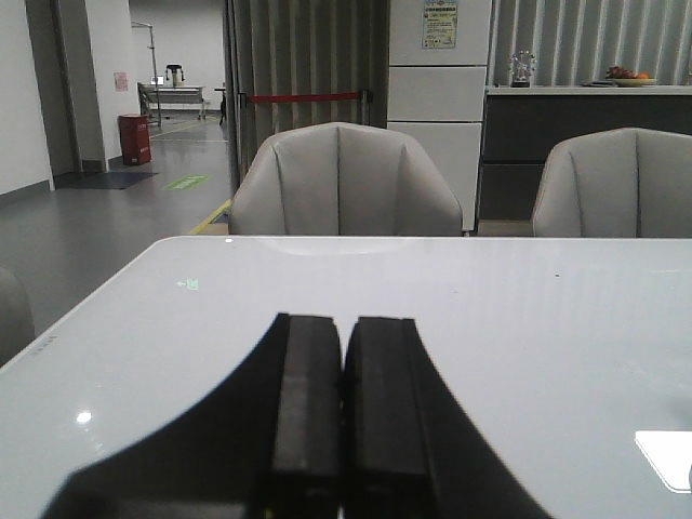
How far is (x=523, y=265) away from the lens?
79.5 cm

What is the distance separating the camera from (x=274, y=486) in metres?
0.071

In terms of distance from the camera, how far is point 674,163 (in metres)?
1.080

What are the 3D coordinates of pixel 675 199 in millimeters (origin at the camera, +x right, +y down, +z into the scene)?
(659, -72, 1073)

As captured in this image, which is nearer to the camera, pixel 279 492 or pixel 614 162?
pixel 279 492

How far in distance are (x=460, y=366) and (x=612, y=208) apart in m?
0.741

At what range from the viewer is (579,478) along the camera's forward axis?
372 millimetres

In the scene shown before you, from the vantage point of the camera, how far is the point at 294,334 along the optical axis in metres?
0.106

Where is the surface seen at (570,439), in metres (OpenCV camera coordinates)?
(0.173, 0.158, 0.413)

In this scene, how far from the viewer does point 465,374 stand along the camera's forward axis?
50.2cm

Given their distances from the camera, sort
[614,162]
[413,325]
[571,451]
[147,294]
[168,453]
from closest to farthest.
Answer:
[168,453] → [413,325] → [571,451] → [147,294] → [614,162]

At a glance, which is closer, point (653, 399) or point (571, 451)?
point (571, 451)

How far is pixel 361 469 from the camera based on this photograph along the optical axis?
7.2cm

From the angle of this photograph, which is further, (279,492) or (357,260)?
(357,260)

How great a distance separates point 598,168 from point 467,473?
114.6 centimetres

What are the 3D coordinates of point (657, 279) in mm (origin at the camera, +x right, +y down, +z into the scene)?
(431, 61, 741)

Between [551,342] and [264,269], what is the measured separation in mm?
408

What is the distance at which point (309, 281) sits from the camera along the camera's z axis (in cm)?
73.6

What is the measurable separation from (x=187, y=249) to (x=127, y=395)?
42.3cm

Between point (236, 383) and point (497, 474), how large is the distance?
1.66 inches

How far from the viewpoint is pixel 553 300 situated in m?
0.672

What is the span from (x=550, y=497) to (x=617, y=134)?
3.191 ft

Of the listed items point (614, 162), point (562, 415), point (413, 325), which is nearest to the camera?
point (413, 325)
